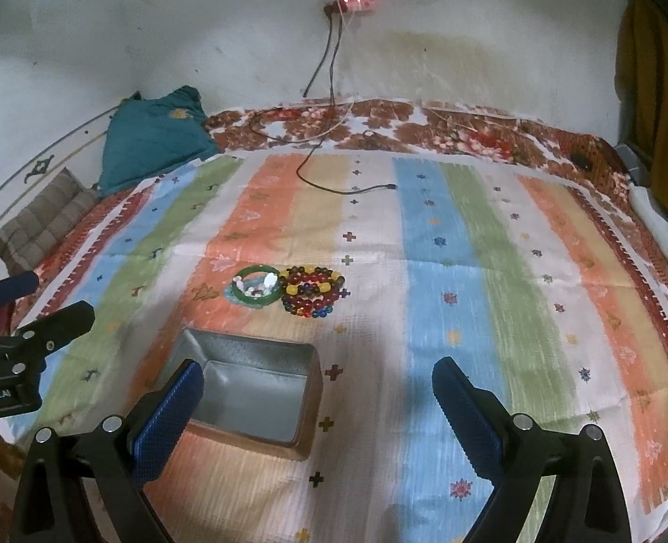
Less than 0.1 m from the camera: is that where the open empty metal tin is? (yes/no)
no
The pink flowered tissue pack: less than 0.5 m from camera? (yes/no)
I'd need a view that shows the pink flowered tissue pack, and this one doesn't.
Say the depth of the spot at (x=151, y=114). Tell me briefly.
Looks like 0.811 m.
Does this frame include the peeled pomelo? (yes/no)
no
